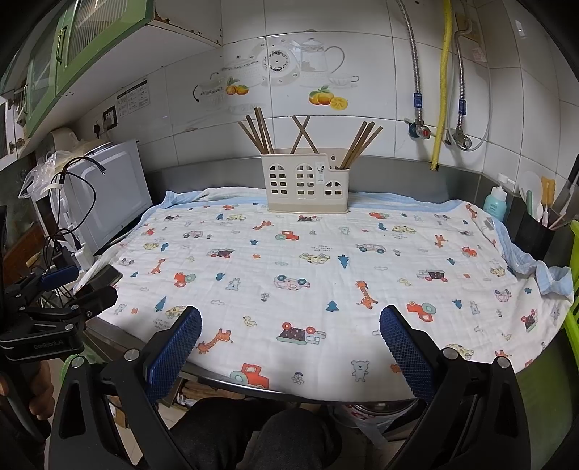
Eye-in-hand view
<question>What's the range from the camera to the printed cloth seen at (326, 275)? I need it in millimetres.</question>
<answer>340</answer>
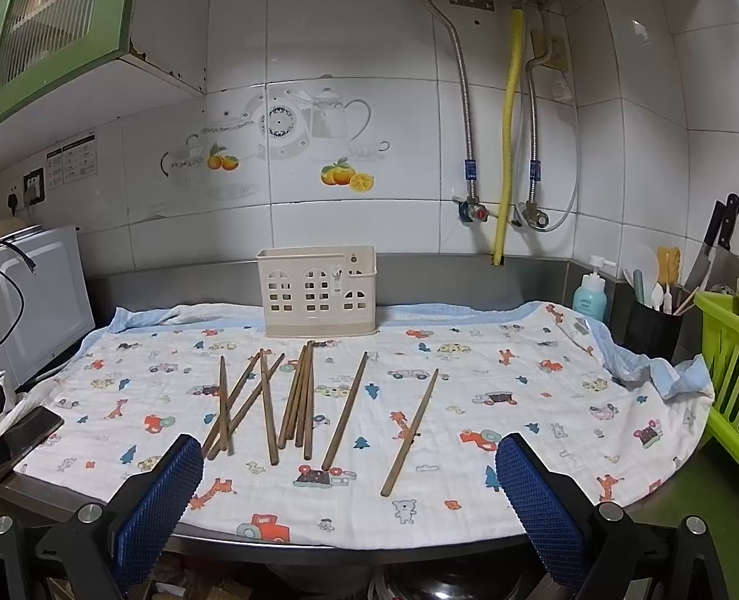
<question>What's the range from the camera to pixel (385, 75)? I need it in millimetres.</question>
<answer>605</answer>
